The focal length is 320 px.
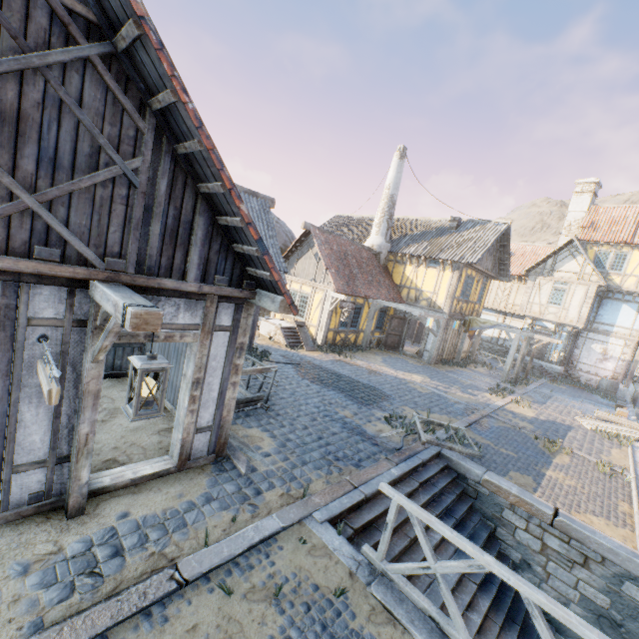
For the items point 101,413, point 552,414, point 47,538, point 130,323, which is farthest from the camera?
point 552,414

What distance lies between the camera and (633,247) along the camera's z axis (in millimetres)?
20719

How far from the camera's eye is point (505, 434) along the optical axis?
33.4 ft

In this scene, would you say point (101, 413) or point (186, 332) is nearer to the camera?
point (186, 332)

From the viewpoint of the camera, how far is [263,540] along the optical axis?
4.23m

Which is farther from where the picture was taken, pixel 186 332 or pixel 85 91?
pixel 186 332

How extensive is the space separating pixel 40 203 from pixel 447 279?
703 inches

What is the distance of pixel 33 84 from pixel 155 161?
3.55 feet

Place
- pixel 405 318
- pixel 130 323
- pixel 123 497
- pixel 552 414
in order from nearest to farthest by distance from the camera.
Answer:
1. pixel 130 323
2. pixel 123 497
3. pixel 552 414
4. pixel 405 318

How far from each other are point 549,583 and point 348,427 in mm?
4987

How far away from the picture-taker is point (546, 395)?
17000mm

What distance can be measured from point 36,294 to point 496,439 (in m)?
11.1

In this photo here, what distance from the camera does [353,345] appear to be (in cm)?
1720

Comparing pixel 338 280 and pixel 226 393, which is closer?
pixel 226 393

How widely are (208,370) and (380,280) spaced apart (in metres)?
15.2

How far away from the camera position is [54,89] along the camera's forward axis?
2928 mm

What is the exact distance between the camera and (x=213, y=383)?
5266 millimetres

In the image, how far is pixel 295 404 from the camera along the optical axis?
8727mm

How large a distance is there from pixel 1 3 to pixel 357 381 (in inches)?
446

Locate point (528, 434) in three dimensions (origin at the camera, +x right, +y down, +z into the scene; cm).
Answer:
(697, 384, 1065)

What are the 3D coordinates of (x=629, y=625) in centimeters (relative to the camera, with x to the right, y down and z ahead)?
(552, 545, 569)

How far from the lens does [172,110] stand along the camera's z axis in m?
3.31

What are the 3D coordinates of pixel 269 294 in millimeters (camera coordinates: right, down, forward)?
(-759, -383, 4809)
